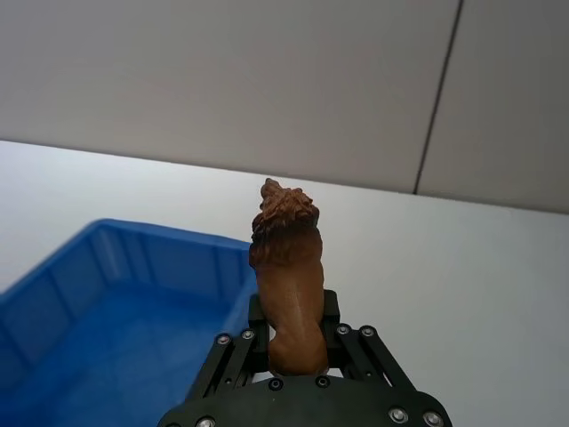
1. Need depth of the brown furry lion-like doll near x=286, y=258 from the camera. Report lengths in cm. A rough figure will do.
15 cm
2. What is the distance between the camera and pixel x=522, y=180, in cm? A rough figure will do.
47 cm
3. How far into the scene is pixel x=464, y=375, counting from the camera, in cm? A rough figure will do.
29 cm
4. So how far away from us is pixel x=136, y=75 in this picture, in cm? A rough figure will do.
53 cm
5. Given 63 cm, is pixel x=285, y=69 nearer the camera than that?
yes
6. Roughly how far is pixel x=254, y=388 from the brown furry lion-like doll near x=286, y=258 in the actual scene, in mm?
55 mm
